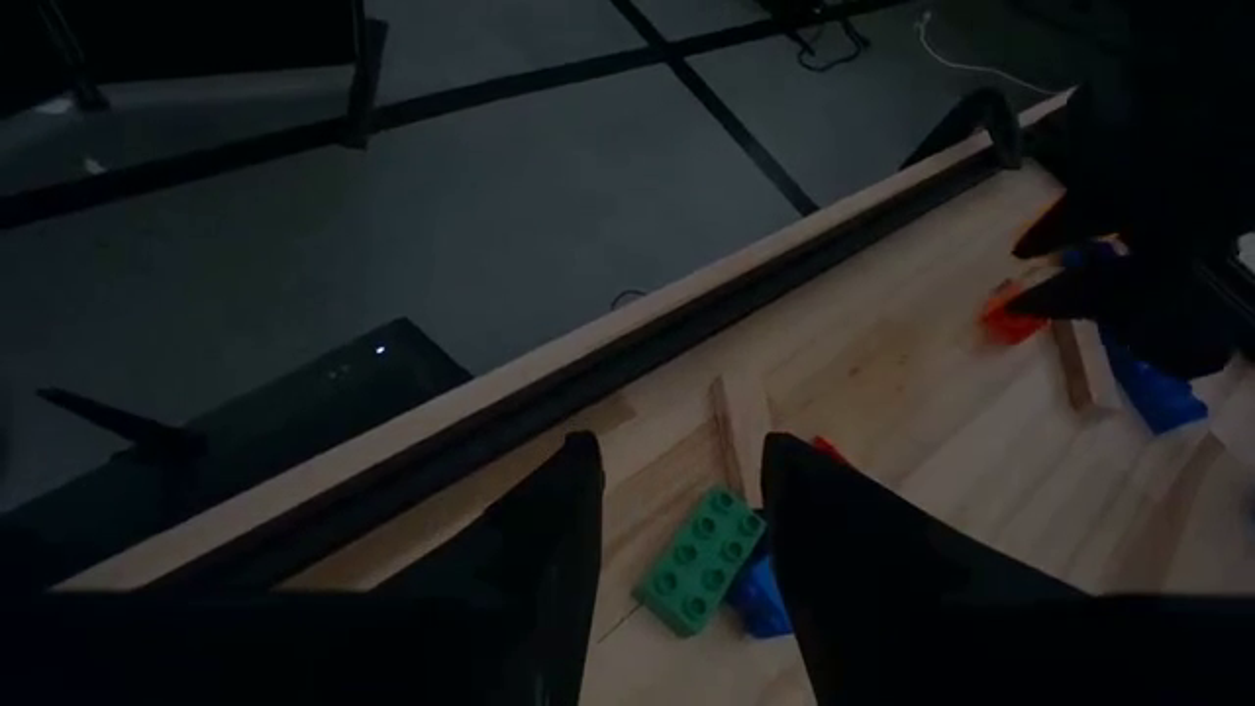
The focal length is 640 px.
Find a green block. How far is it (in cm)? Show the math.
Position in the image: (681, 589)
Opposite edges: (661, 619), (745, 506)
Size in pixels = √((745 - 661)² + (619 - 506)²) = 141 px
True size ≈ 6.5 cm
Distance = focal length × true size / size in pixels = 640 × 6.5 / 141 = 29.5 cm
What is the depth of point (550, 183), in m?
1.523
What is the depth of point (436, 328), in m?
1.248
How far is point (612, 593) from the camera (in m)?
0.287
